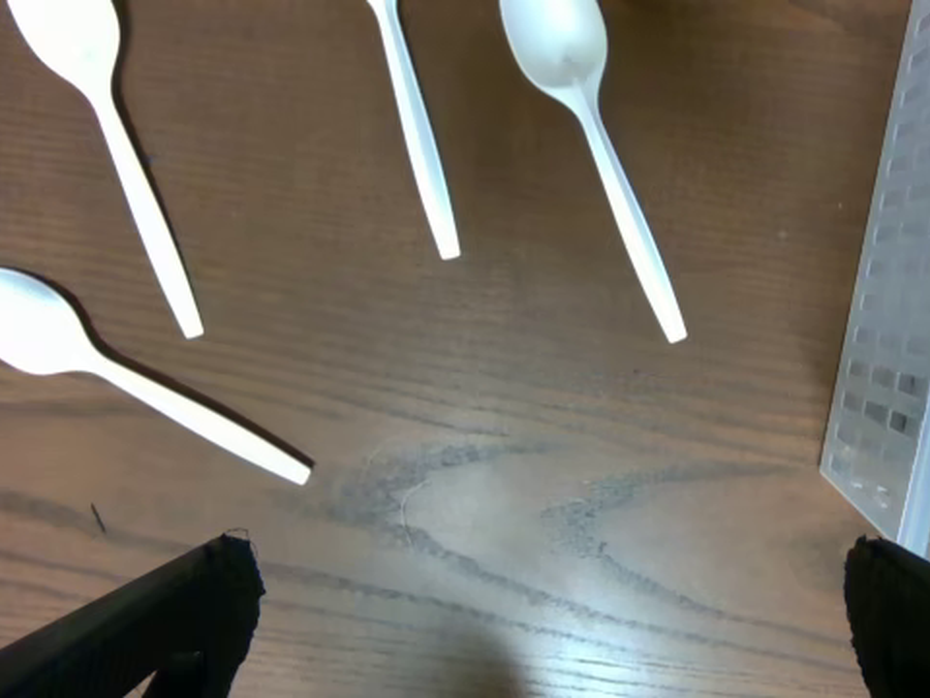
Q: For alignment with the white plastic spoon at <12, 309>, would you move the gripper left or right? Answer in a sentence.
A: For alignment with the white plastic spoon at <12, 309>, the direction of travel is left.
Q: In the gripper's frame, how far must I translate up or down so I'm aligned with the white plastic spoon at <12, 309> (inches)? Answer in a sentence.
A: In the gripper's own frame, the vertical correction needed to align with the white plastic spoon at <12, 309> is 1.1 in down.
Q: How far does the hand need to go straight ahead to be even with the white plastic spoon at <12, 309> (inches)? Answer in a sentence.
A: For the fingertips to be even with the white plastic spoon at <12, 309>, the arm must advance 6.8 in.
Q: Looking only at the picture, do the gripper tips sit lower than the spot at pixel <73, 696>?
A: No.
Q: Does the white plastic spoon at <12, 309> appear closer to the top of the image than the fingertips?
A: Yes.
